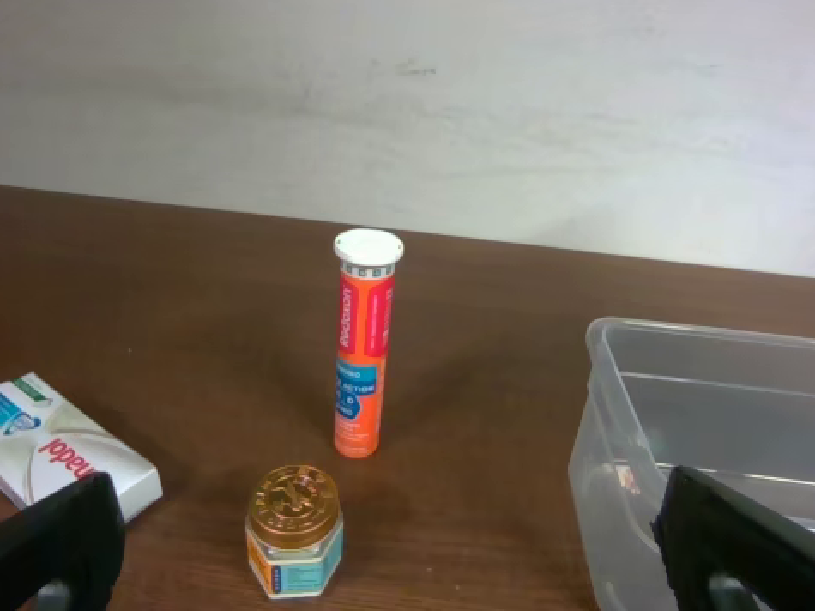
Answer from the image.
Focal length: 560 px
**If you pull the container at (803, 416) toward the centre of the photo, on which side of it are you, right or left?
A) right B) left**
B

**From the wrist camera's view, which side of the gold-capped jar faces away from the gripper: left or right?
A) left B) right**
A

